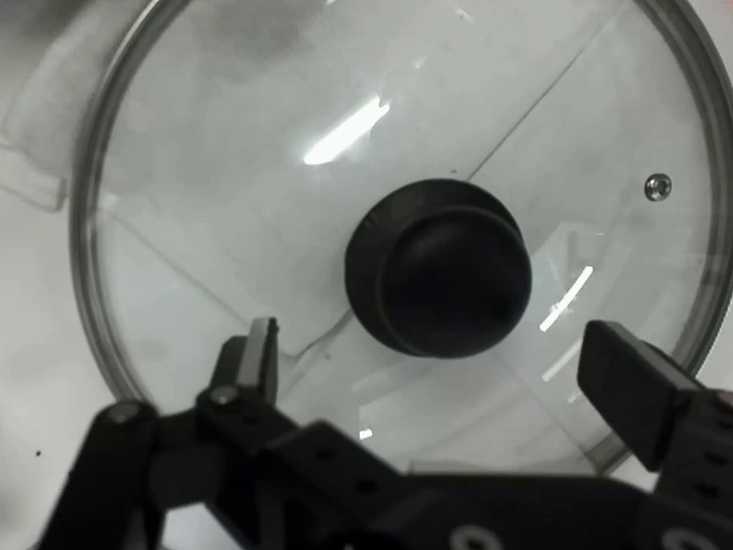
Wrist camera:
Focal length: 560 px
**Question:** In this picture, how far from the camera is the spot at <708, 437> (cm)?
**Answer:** 10.3 centimeters from the camera.

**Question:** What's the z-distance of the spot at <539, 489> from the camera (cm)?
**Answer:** I'd estimate 9.7 centimeters.

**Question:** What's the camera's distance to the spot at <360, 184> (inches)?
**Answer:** Around 8.7 inches.

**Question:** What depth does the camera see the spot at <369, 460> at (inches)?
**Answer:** The camera is 3.6 inches from the spot at <369, 460>.

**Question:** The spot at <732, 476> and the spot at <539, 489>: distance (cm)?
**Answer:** I get 2.9 centimeters.

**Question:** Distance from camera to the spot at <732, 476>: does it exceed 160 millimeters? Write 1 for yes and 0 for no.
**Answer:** 0

